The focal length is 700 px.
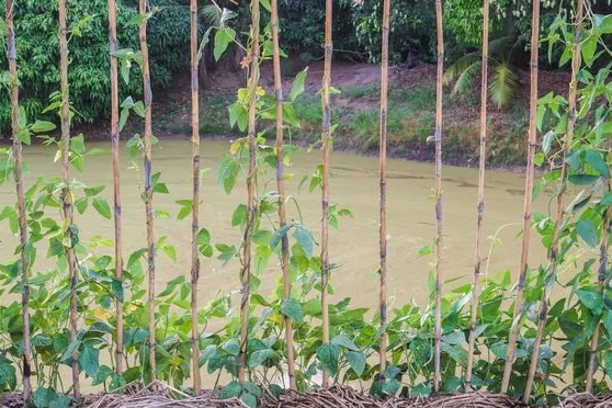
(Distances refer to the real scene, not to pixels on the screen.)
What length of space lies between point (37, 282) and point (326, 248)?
2.25 feet

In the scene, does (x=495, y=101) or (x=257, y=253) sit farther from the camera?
(x=495, y=101)

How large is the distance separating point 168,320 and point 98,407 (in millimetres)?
293

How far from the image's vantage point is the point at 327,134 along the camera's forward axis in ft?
5.29

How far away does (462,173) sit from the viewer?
27.7 feet

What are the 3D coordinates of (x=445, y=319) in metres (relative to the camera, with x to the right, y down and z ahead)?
(0.35, 0.29, 1.75)

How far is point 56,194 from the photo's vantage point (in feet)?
5.66

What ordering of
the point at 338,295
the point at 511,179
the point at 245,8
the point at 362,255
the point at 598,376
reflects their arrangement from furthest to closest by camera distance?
the point at 245,8
the point at 511,179
the point at 362,255
the point at 338,295
the point at 598,376

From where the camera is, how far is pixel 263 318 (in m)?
1.63

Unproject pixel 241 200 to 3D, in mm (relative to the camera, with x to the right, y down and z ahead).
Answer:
(-612, -37, 6622)

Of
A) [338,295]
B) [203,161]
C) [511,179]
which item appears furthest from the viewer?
[203,161]

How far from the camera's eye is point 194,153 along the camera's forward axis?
63.1 inches

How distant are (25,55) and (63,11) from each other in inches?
409

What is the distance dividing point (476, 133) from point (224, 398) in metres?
8.37

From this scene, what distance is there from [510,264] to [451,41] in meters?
8.00

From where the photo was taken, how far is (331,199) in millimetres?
6601

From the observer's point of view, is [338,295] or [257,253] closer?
[257,253]

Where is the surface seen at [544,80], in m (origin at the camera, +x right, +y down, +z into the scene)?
(3.61, -1.87, 10.58)

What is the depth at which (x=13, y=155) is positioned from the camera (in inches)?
63.3

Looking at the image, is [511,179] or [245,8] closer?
[511,179]

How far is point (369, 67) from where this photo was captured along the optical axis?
13.7 m

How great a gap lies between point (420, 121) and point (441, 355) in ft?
28.4

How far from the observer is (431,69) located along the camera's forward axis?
40.9ft
